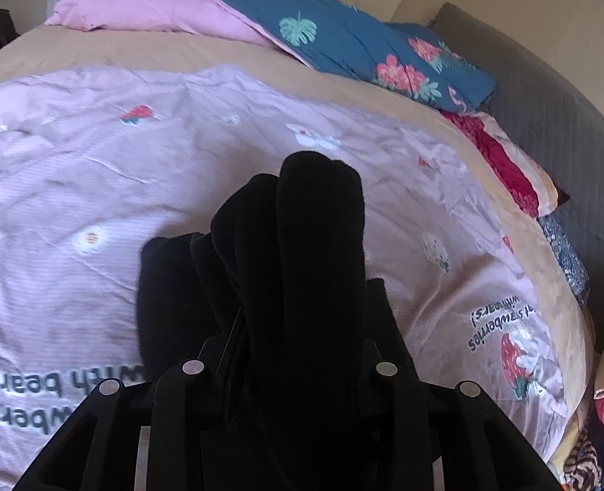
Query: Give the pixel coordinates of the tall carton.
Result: This image doesn't seem to have a tall carton in it.
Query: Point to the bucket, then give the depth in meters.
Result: I don't see any bucket in this image.
Query: Relative to the camera, is the spot at (494, 122) farther off than the pink strawberry-print quilt @ (60, 176)?
Result: Yep
